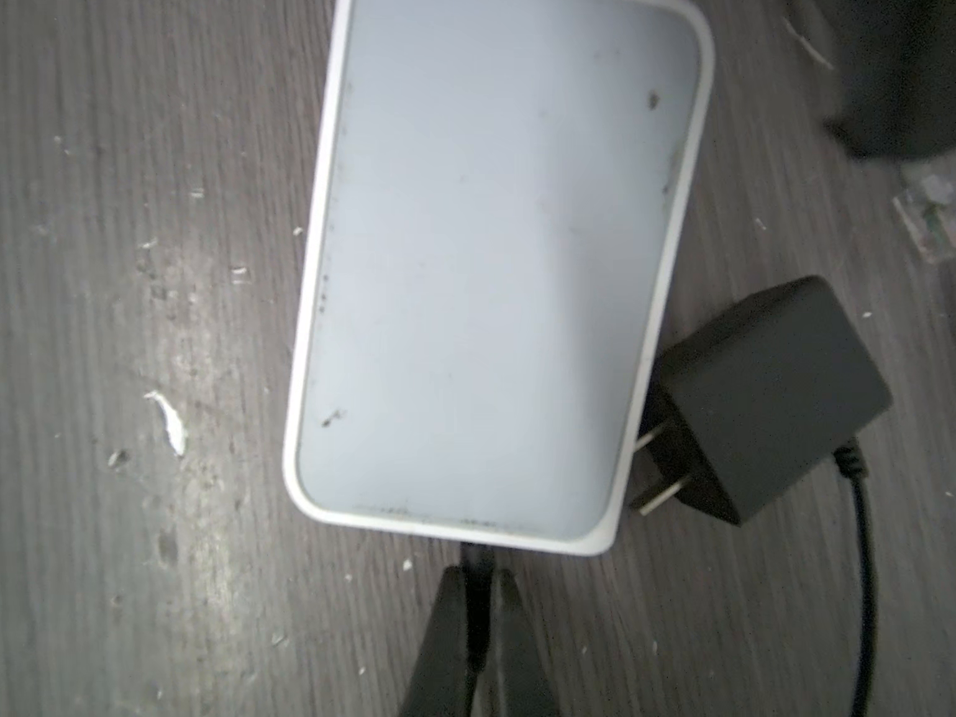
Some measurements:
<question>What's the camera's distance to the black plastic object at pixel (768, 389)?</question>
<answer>The black plastic object at pixel (768, 389) sits about 3.7 inches away.</answer>
